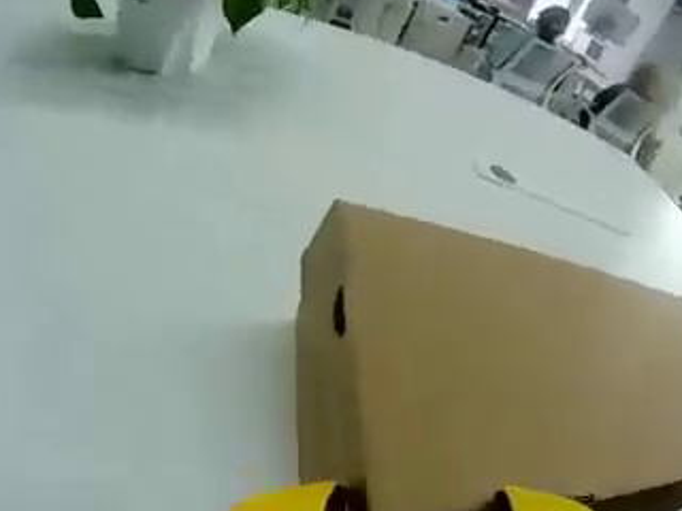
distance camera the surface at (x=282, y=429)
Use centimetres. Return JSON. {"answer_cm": 21.8}
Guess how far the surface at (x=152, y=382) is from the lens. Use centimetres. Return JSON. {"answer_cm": 21.5}
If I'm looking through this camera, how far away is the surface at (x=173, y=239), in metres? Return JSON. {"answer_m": 0.298}
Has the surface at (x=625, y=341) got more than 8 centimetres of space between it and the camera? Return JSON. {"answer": true}
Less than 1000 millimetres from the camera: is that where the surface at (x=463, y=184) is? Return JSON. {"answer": true}
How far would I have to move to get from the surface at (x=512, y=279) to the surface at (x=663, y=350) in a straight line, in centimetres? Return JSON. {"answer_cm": 10.0}
